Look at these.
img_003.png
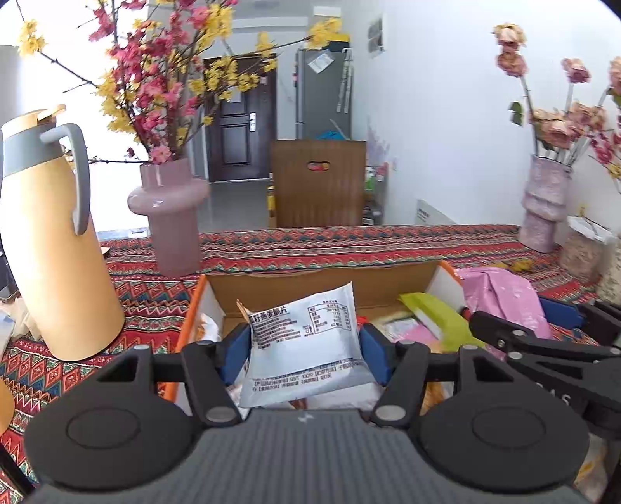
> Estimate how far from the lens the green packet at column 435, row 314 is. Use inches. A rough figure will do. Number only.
11
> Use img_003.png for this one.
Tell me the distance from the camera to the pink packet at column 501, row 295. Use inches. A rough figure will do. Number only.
7
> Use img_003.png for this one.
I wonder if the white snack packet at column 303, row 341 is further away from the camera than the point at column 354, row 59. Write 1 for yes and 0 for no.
0
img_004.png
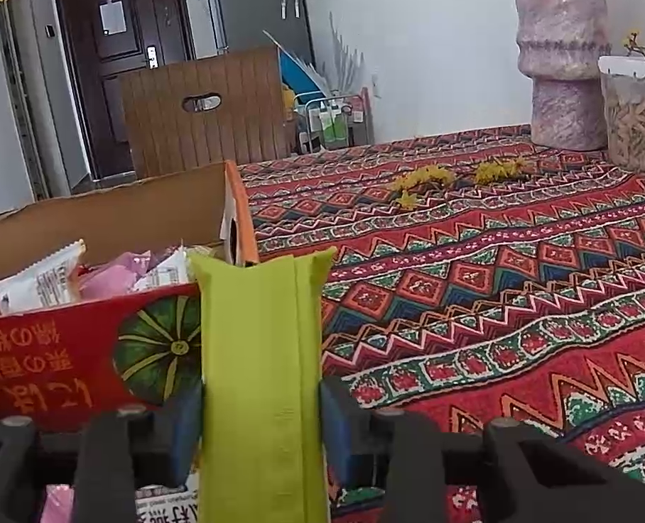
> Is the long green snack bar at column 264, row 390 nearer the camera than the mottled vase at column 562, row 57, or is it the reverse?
long green snack bar
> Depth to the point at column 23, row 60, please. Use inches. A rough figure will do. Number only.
130
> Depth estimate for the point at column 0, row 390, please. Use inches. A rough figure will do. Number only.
8
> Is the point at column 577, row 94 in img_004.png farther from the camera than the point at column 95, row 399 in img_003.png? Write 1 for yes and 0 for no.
1
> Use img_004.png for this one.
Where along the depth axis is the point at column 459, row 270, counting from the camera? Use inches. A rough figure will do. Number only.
14
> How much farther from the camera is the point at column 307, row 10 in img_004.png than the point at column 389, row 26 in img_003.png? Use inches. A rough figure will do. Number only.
53
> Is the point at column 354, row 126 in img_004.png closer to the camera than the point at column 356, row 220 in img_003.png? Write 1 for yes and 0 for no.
0
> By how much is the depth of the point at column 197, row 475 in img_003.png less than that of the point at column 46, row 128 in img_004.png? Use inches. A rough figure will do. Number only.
135
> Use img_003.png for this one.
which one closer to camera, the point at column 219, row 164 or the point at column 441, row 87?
point at column 441, row 87
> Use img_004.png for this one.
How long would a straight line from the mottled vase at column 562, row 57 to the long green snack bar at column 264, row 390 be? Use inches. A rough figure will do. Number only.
24
